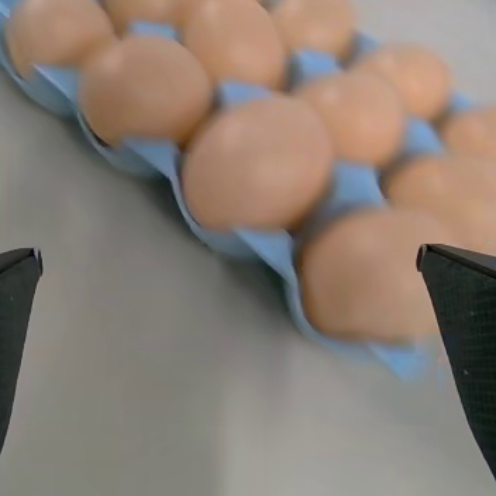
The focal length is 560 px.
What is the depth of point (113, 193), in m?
0.216
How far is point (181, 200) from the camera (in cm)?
17.9
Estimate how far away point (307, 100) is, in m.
0.196
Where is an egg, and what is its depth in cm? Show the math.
Pixel: (258, 164)
Endpoints: (183, 163), (331, 163)
Size in the image = 331 - 183 = 148 px
Actual size ≈ 4.7 cm
Distance = focal length * actual size / size in the image = 560 * 4.7 / 148 = 17.8 cm
